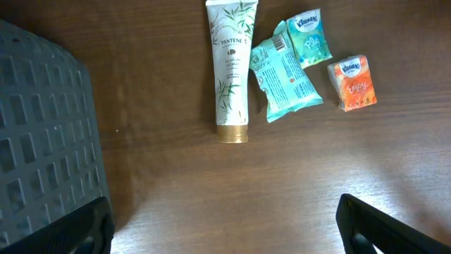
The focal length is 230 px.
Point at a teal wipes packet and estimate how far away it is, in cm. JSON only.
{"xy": [285, 85], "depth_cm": 32.7}
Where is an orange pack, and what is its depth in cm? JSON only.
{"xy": [349, 75], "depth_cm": 33.6}
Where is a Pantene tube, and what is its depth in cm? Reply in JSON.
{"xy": [230, 13], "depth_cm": 32.8}
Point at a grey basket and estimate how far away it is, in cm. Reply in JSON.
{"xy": [52, 171], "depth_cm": 24.2}
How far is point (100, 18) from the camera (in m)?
0.350
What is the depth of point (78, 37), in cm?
35.3
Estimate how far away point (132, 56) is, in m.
0.359
